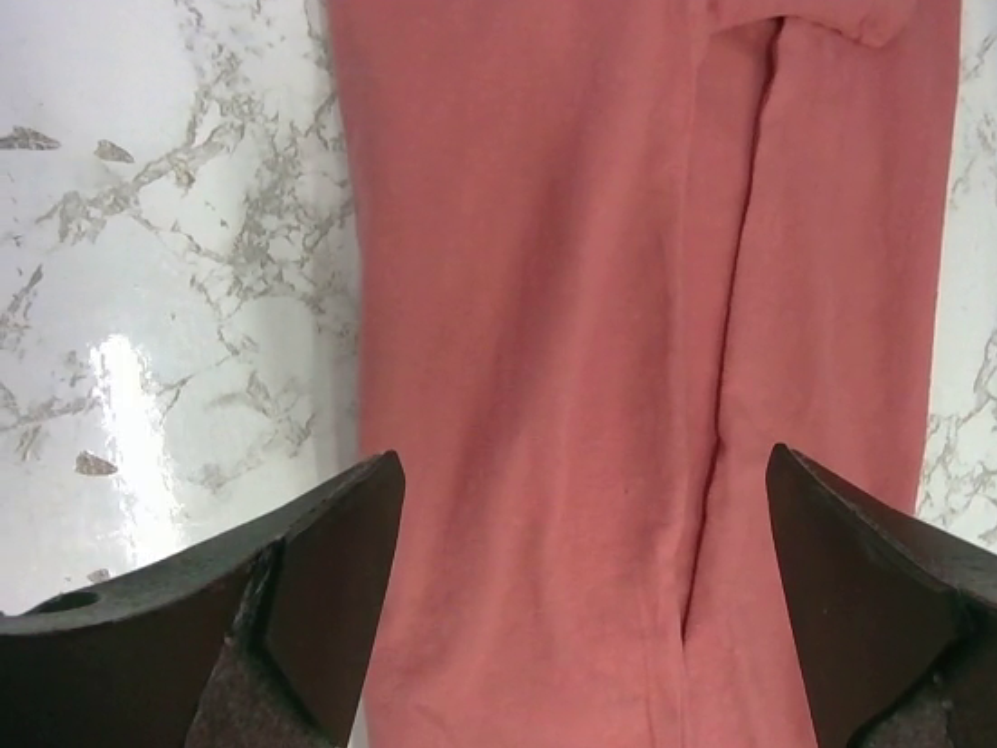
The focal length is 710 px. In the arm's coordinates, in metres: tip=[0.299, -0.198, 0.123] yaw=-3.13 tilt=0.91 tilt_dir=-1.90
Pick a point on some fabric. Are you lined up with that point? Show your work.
Fabric: at (648, 169)
Going straight down, the gripper lands at: (466, 426)
Offset right in the picture ~ 0.065 m
Offset up in the picture ~ 0.091 m
Picture right, in the arm's axes = (cos(yaw), sin(yaw)) = (cos(-3.13), sin(-3.13)) = (-1.000, -0.012)
Picture up, in the arm's axes = (-sin(yaw), cos(yaw)) = (0.012, -1.000)
Move = offset right * picture right + offset up * picture up = 0.065 * (-1.000, -0.012) + 0.091 * (0.012, -1.000) = (-0.064, -0.092) m
Target = tip + move = (0.299, -0.198) + (-0.064, -0.092) = (0.235, -0.290) m
Distance to move = sqrt((-0.064)**2 + (-0.092)**2) = 0.112 m
Lined up (within 0.02 m)? 0.112 >= 0.02, so no
